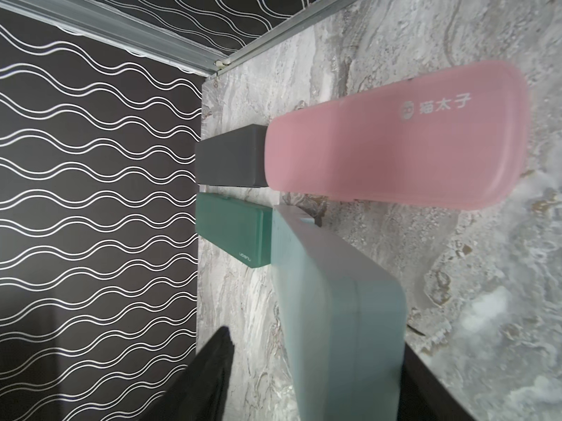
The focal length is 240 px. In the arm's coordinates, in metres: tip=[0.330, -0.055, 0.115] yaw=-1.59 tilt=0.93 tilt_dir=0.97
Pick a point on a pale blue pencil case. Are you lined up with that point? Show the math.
Pale blue pencil case: at (337, 310)
Where the gripper would land, going straight down: (420, 284)
Error right in the picture ~ 0.029 m, after correcting for the viewing angle (in raw pixels, the point is left of the landing spot)
Error up in the picture ~ 0.026 m, after correcting for the viewing angle (in raw pixels, the point is below the landing spot)
Picture right, in the arm's axes = (cos(yaw), sin(yaw)) = (cos(-1.59), sin(-1.59)) = (-0.019, -1.000)
Picture up, in the arm's axes = (-sin(yaw), cos(yaw)) = (1.000, -0.019)
Move = error right * picture right + error up * picture up = 0.029 * (-0.019, -1.000) + 0.026 * (1.000, -0.019) = (0.025, -0.029) m
Target = tip + move = (0.330, -0.055) + (0.025, -0.029) = (0.355, -0.084) m
Length of the move = sqrt(0.025**2 + (-0.029)**2) = 0.038 m
Lined up (within 0.02 m)? 0.038 >= 0.02, so no
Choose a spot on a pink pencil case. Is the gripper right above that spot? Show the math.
Pink pencil case: at (399, 145)
Where the gripper would land, going straight down: (420, 284)
Error right in the picture ~ -0.006 m
Error up in the picture ~ 0.089 m
Picture right, in the arm's axes = (cos(yaw), sin(yaw)) = (cos(-1.59), sin(-1.59)) = (-0.019, -1.000)
Picture up, in the arm's axes = (-sin(yaw), cos(yaw)) = (1.000, -0.019)
Move = error right * picture right + error up * picture up = -0.006 * (-0.019, -1.000) + 0.089 * (1.000, -0.019) = (0.089, 0.004) m
Target = tip + move = (0.330, -0.055) + (0.089, 0.004) = (0.419, -0.051) m
Length of the move = sqrt(0.089**2 + 0.004**2) = 0.089 m
Lined up (within 0.02 m)? 0.089 >= 0.02, so no
